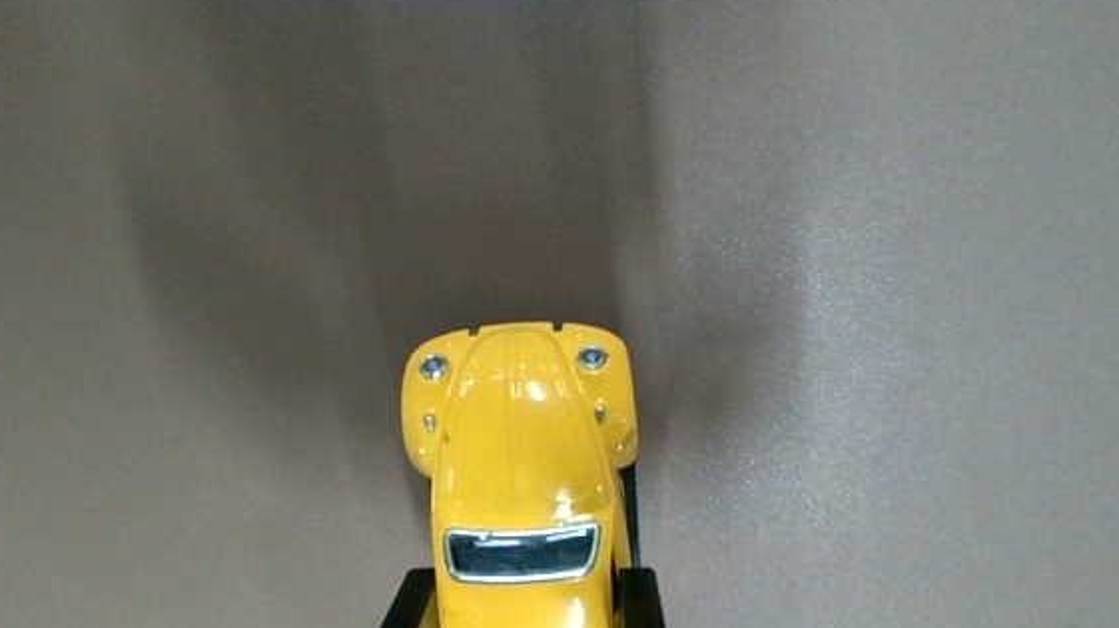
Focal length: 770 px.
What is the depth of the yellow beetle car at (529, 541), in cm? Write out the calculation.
Physical span: about 3.8 cm
Edge pixels: (435, 551), (632, 531)
Span in the image = sqrt((632 - 435)^2 + (551 - 531)^2) = 198 px
Depth = focal length * physical span / span in the image = 770 * 3.8 / 198 = 14.8 cm
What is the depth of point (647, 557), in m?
0.181
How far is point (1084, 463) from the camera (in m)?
0.168
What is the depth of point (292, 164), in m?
0.163
